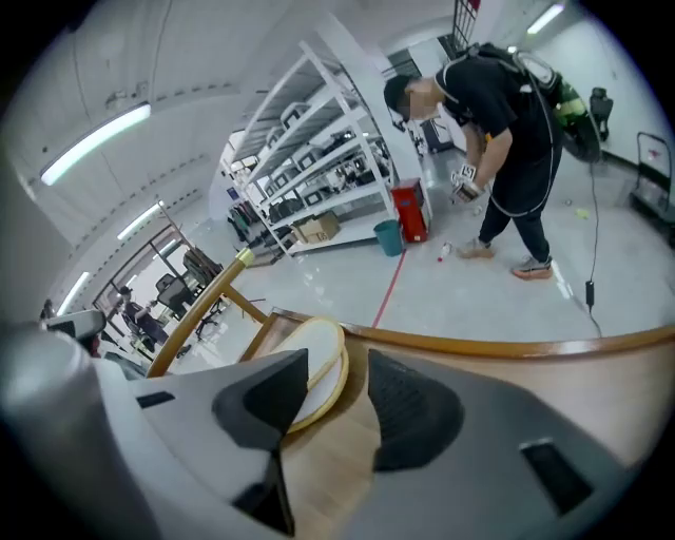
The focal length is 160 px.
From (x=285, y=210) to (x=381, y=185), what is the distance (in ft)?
5.54

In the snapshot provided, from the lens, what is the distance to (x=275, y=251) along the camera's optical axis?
124.36 inches

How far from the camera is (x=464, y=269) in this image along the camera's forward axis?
0.91 m

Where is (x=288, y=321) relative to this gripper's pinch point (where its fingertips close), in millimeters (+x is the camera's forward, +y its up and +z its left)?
(174, -32, 81)

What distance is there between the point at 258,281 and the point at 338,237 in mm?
1793

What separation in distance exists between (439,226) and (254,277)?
10.644 feet

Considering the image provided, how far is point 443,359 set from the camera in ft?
0.39

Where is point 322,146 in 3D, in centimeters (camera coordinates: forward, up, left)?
(144.5, 139.0, 15.5)

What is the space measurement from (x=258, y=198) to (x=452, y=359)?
695.8cm

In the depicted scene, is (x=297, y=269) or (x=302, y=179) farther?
(x=297, y=269)

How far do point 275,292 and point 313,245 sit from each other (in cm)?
82.6

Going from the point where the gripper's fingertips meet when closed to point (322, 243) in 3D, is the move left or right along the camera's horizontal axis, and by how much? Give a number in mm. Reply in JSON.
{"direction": "left", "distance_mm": 180}

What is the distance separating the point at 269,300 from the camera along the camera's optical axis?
198.8 cm

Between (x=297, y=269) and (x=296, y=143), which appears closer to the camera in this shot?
(x=296, y=143)

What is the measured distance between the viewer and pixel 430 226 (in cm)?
146.2

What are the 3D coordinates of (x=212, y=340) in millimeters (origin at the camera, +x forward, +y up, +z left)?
(1956, -985, 1872)

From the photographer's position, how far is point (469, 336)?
616 mm

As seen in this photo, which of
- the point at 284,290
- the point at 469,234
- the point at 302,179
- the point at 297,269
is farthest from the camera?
the point at 297,269

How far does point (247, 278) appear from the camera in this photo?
10.906ft

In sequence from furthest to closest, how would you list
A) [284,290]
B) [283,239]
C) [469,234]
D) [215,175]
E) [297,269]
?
[215,175] > [283,239] > [297,269] > [284,290] > [469,234]

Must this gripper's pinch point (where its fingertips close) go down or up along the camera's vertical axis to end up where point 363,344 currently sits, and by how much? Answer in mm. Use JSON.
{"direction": "down", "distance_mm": 27}

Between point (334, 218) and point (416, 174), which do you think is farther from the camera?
point (334, 218)

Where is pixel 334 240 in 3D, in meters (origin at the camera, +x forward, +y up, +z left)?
(1.904, 0.410, 0.021)

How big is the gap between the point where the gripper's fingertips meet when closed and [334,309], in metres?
1.20

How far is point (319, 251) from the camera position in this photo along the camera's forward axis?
7.803 ft

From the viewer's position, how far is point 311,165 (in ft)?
4.95

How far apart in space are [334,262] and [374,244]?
509mm
